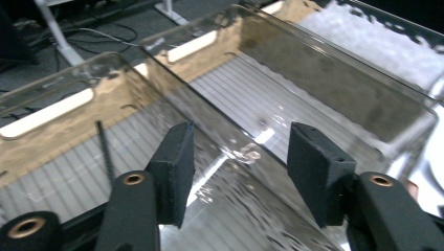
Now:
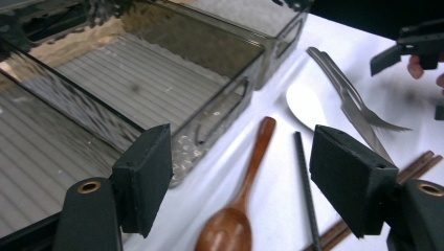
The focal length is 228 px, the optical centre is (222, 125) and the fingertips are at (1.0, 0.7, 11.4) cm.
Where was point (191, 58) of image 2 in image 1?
[313, 92]
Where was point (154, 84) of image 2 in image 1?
[279, 118]
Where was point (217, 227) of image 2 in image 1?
out of view
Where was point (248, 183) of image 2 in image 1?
out of view
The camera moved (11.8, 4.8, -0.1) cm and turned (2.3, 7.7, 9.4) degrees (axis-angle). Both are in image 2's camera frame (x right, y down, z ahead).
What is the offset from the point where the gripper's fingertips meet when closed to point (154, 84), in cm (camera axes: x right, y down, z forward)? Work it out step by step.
In image 1: (279, 118)
Lens distortion: small
Corrected for the turn = (279, 118) rotated by (-2.3, -7.7, -9.4) degrees = (246, 121)
Shift in x = 246 - 154 = 92 px
Pixels from centre = 246 - 222 = 24 px
Depth = (focal length × move right - pixels from centre × move ahead) / shift = (228 × 11.8 - 24 × (-0.1)) / 92 = (2690.4 - (-2.4)) / 92 = 2692.8 / 92 = 29.3 cm
Right of the camera = (x - centre x) × depth / focal length = (154 - 222) × 29.3 / 228 = -8.7 cm
Down from the camera = (y - centre y) × depth / focal length = (84 - 125) × 29.3 / 228 = -5.3 cm
From the fingertips = (right, down, depth) - fingertips = (-8.7, -5.3, 29.3) - (1.0, 0.7, 11.4) = (-9.7, -6.0, 17.9) cm
Is that point where the fingertips would close? no
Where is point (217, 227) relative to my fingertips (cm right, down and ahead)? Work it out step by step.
In image 1: out of view, so can't triangulate
Estimated depth ≈ 17.5 cm
Right of the camera = (x - centre x) × depth / focal length = (217 - 222) × 17.5 / 228 = -0.4 cm
Down from the camera = (y - centre y) × depth / focal length = (227 - 125) × 17.5 / 228 = 7.8 cm
From the fingertips = (right, down, depth) - fingertips = (-0.4, 7.8, 17.5) - (1.0, 0.7, 11.4) = (-1.4, 7.1, 6.1) cm
Is that point where the fingertips would close? no
